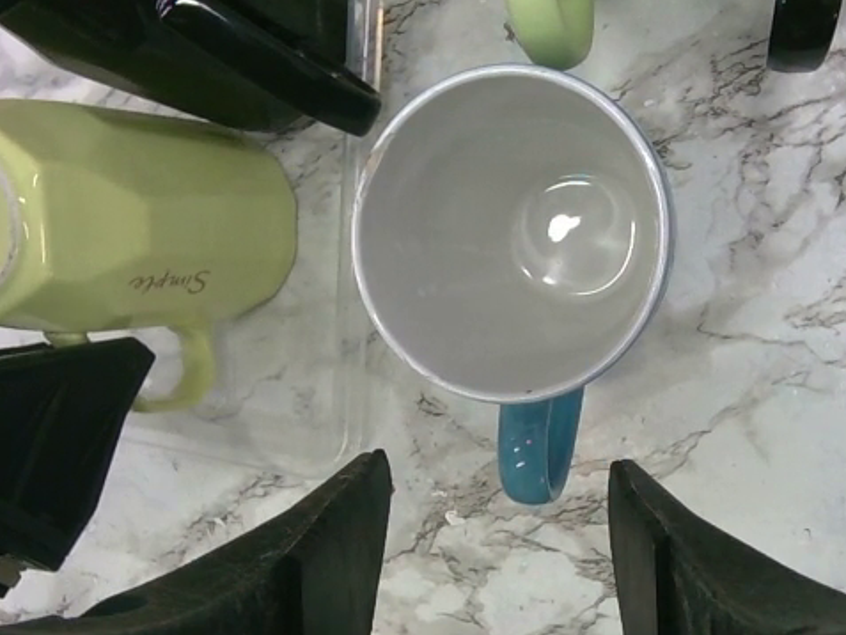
1. How far is it from the fingertips to the blue mug at <509, 233>? No need to be exact.
About 15 cm
2. Compare the blue handle and the green mug at <128, 224>: which is nearer the fingertips?
The blue handle
